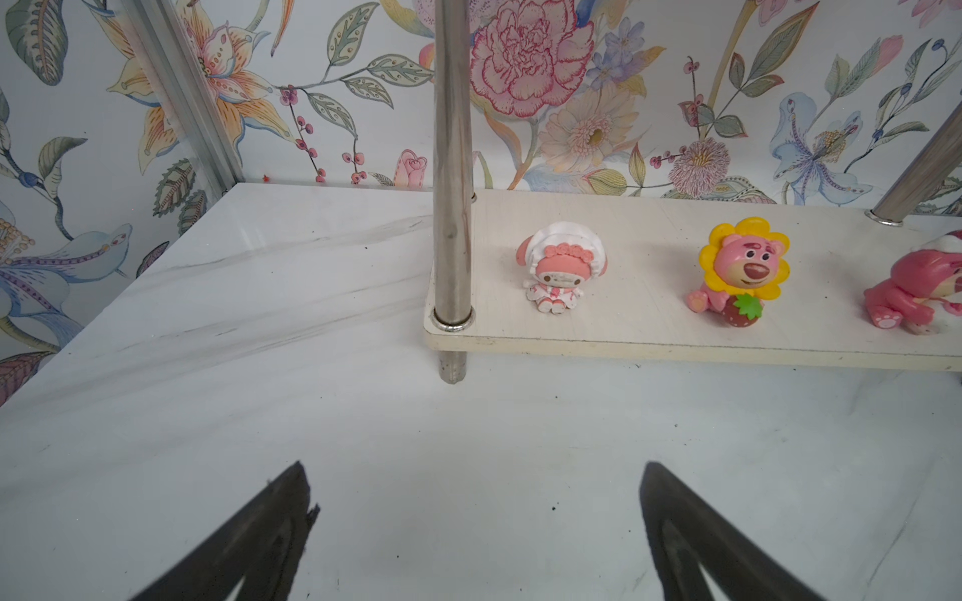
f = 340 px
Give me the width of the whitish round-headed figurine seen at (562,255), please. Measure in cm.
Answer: 4.3 centimetres or so.
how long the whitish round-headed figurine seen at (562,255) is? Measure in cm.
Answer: Best guess, 6.4 centimetres.
